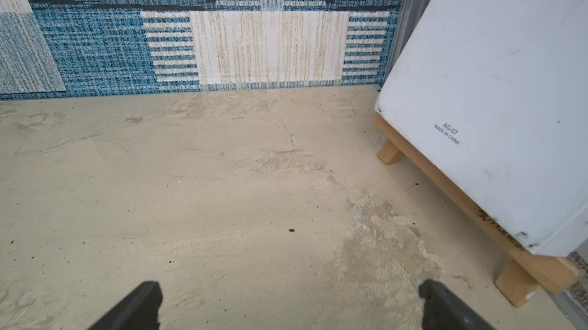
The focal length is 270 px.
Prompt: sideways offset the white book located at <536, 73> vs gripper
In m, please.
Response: right: 0.159 m

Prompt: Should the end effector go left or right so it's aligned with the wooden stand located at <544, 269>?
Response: right

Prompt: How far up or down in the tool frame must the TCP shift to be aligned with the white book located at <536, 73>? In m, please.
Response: up: 0.048 m

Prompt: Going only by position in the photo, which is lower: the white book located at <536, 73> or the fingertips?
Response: the fingertips

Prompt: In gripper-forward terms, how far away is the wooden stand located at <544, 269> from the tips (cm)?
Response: 6.0 cm

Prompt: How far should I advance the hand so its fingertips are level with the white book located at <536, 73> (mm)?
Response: 117 mm

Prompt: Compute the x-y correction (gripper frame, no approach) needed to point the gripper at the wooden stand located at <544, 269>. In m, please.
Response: right: 0.160 m; down: 0.055 m

